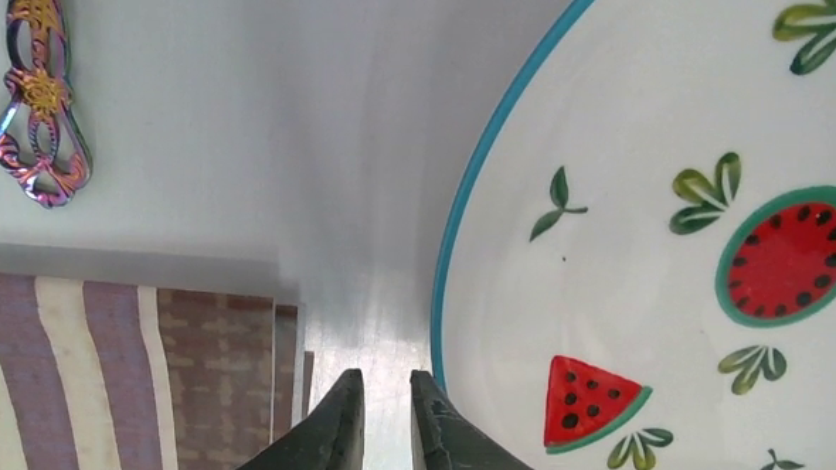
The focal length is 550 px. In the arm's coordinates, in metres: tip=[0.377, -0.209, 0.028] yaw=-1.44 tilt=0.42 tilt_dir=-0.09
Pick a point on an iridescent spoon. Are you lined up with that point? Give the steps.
Iridescent spoon: at (51, 180)
Where the gripper would land: (381, 358)
Gap right in the picture ≈ -0.076 m
Gap up in the picture ≈ 0.055 m
Picture right, in the arm's axes = (cos(yaw), sin(yaw)) = (cos(-1.44), sin(-1.44)) = (0.130, -0.991)
Picture up, in the arm's axes = (-sin(yaw), cos(yaw)) = (0.991, 0.130)
Move = gap right · picture right + gap up · picture up = -0.076 · (0.130, -0.991) + 0.055 · (0.991, 0.130) = (0.045, 0.082) m
Target = tip + move = (0.377, -0.209) + (0.045, 0.082) = (0.422, -0.127) m
Distance to move = √(0.045² + 0.082²) = 0.094 m
Lined up (within 0.02 m)? 0.094 ≥ 0.02, so no
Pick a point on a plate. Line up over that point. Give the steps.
Plate: at (636, 313)
Where the gripper would land: (381, 358)
Gap right in the picture ≈ 0.071 m
Gap up in the picture ≈ 0.015 m
Picture right, in the arm's axes = (cos(yaw), sin(yaw)) = (cos(-1.44), sin(-1.44)) = (0.130, -0.991)
Picture up, in the arm's axes = (-sin(yaw), cos(yaw)) = (0.991, 0.130)
Move = gap right · picture right + gap up · picture up = 0.071 · (0.130, -0.991) + 0.015 · (0.991, 0.130) = (0.024, -0.068) m
Target = tip + move = (0.377, -0.209) + (0.024, -0.068) = (0.401, -0.277) m
Distance to move = √(0.024² + (-0.068)²) = 0.072 m
Lined up before the move (within 0.02 m)? 0.072 ≥ 0.02, so no
